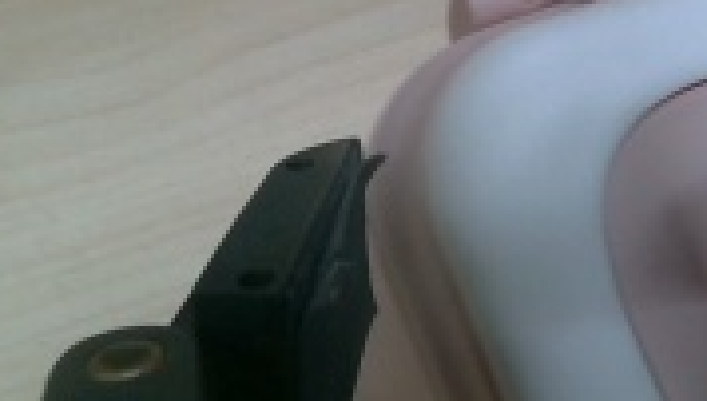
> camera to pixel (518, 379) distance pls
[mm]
roughly 94 mm
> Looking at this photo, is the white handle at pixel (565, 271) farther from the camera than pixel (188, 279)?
no
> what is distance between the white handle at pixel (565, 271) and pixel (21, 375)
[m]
roughly 0.186 m
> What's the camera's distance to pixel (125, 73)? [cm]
roughly 25.5 cm
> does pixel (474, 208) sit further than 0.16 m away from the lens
no
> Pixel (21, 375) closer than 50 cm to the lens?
yes
